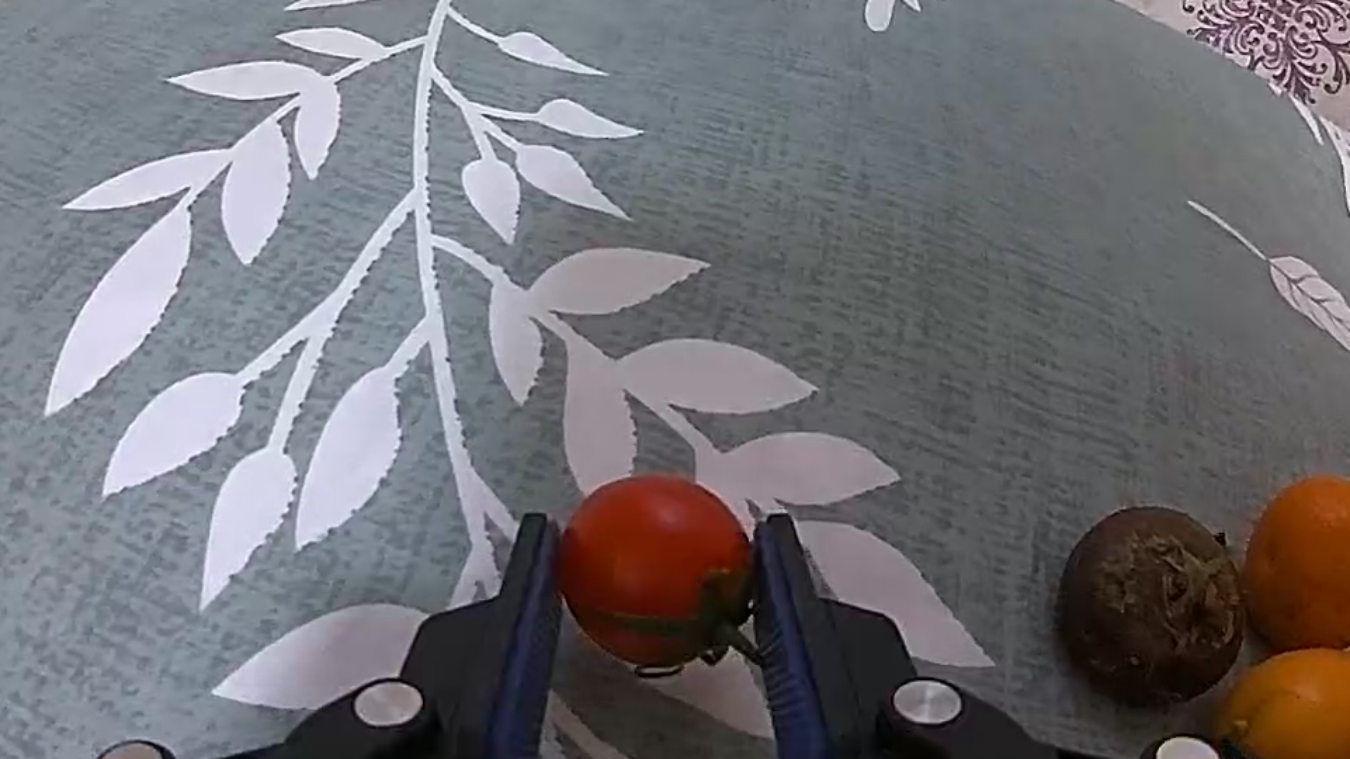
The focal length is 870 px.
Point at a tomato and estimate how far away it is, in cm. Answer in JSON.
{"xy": [653, 564], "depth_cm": 10.6}
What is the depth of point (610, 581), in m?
0.107
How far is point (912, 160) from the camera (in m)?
0.236
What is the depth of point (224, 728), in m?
0.105
